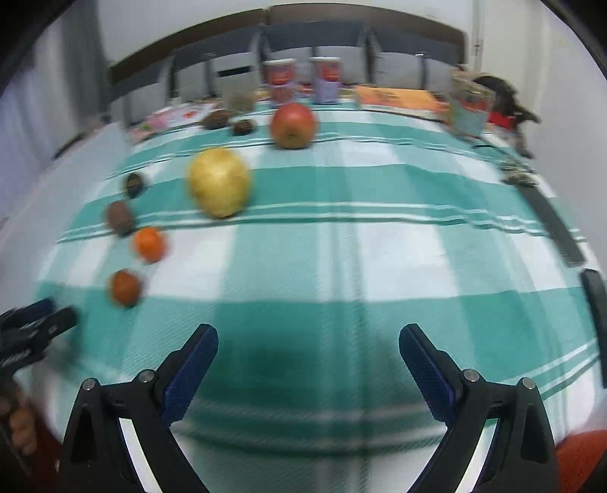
I wonder if the spot at pixel (170, 123) is further away from the camera than the pear at (220, 182).
yes
Which is the more faraway one, the spot at pixel (281, 279) or the orange book at (398, 99)?
the orange book at (398, 99)
What's the depth to the spot at pixel (272, 398) in cm?
11.9 cm
Estimate the distance between the camera and the spot at pixel (195, 165). Answer in cm.
17.6 cm
Give me the depth of the spot at pixel (456, 345). Answer in cm.
12.9 cm
How much distance separates the camera from the spot at pixel (238, 390) in cm?
12.2 cm
